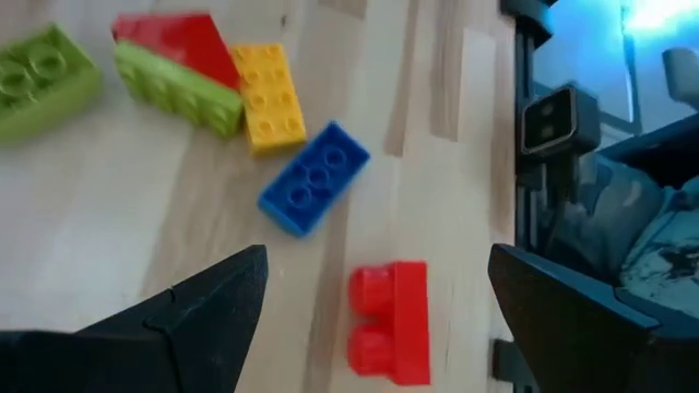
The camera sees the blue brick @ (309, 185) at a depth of 19.6 cm.
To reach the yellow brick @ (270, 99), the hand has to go left.
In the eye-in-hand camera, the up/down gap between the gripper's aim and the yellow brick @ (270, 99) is 4.0 cm up.
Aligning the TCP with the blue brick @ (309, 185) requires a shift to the left.
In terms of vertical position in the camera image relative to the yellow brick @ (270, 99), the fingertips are further down.
